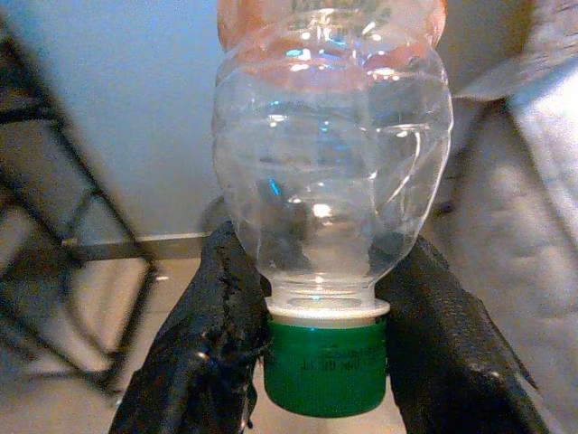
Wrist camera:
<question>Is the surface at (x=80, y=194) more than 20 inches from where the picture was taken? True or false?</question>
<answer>true</answer>
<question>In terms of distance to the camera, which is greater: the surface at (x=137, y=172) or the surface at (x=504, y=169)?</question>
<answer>the surface at (x=137, y=172)</answer>
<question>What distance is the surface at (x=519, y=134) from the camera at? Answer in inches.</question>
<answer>about 15.9 inches</answer>
